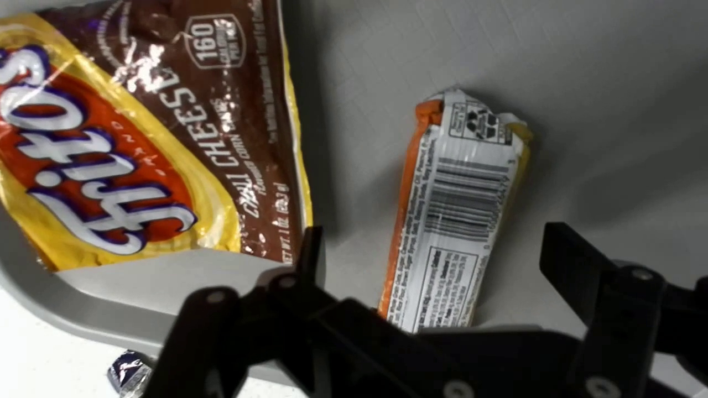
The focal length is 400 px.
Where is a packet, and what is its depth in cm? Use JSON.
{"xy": [468, 150], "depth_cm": 14.3}
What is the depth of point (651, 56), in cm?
14.4
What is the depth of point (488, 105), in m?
0.160
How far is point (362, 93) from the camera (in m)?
0.164
